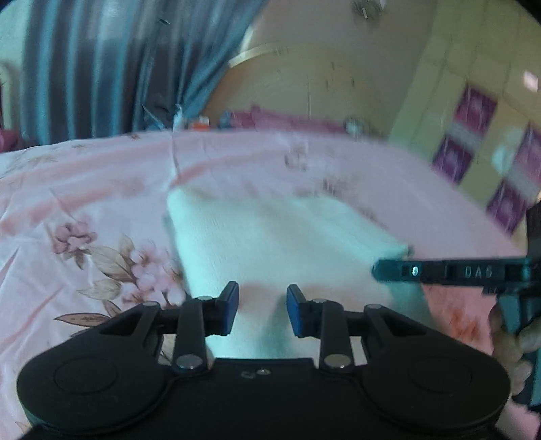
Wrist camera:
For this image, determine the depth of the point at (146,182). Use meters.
About 0.307m.
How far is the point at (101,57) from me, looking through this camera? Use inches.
It's about 35.1in away.
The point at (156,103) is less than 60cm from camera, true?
no
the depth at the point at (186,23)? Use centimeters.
Close to 99.9cm.
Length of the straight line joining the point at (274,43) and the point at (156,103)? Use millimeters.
Roughly 852mm.
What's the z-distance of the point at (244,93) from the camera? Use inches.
Approximately 58.3in.
